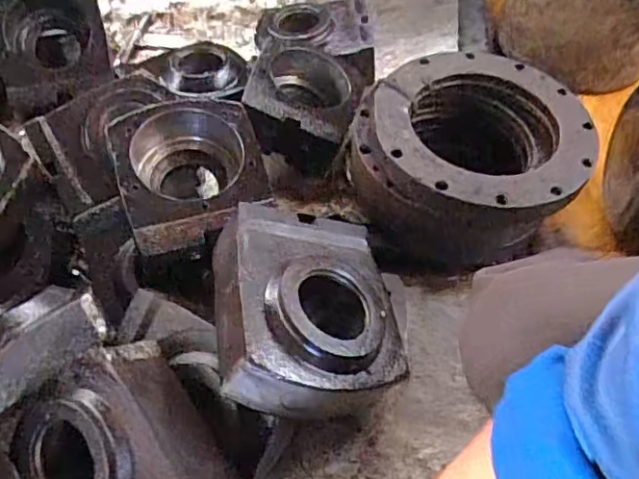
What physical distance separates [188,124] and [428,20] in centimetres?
67.0

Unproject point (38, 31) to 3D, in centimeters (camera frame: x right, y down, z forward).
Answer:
(-45.7, -33.8, 96.3)

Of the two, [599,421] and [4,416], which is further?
[4,416]

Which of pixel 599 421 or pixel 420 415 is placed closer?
pixel 599 421

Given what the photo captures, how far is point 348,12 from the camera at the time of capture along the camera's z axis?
3.412 ft

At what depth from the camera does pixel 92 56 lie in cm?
100.8

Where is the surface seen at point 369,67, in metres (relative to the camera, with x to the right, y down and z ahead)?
(0.077, -0.265, 0.910)

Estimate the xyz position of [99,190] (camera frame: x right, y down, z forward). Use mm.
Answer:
(-263, -58, 709)

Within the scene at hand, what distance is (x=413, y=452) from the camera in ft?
2.058

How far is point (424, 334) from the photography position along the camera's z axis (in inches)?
28.03

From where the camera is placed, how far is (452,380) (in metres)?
0.669

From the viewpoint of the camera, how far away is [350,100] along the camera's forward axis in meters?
0.883

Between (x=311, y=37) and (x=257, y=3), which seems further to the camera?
(x=257, y=3)

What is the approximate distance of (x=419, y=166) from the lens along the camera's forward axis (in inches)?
24.68

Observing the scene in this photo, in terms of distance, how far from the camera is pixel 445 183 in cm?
61.7

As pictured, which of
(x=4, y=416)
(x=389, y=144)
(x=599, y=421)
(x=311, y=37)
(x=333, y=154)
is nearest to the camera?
(x=599, y=421)

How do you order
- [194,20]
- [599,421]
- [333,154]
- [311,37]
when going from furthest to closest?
[194,20] > [311,37] > [333,154] > [599,421]

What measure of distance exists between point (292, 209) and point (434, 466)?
36.8cm

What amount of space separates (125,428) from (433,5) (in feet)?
3.539

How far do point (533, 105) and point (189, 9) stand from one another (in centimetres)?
72.0

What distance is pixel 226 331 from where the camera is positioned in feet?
1.642

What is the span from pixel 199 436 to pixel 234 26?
855 mm

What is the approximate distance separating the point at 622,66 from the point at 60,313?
0.978 metres
